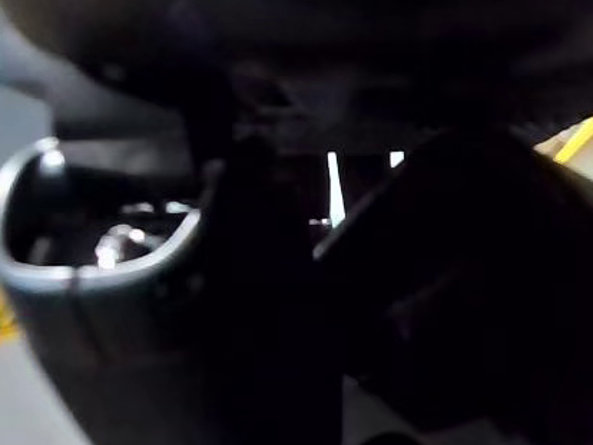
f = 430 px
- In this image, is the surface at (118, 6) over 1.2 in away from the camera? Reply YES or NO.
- YES.
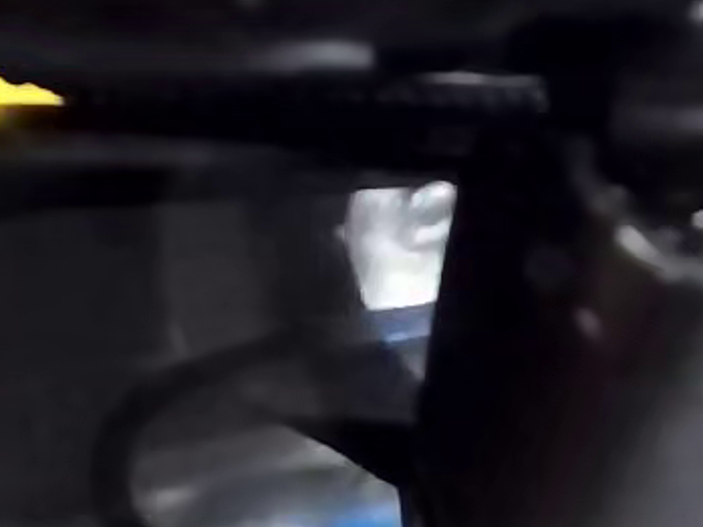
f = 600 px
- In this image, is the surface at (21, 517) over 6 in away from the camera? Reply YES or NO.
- NO.
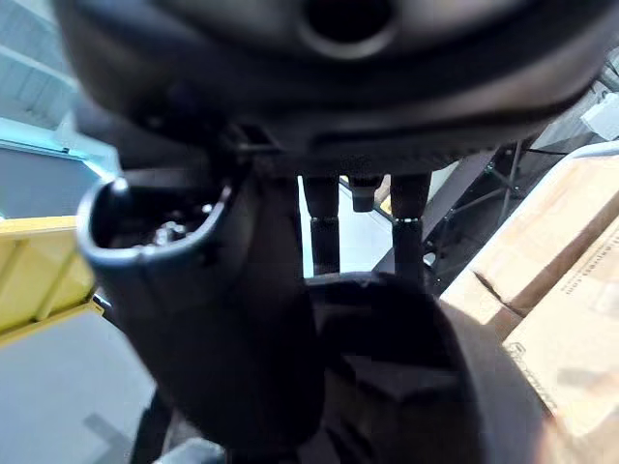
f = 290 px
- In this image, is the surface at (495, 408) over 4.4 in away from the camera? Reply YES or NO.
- NO.
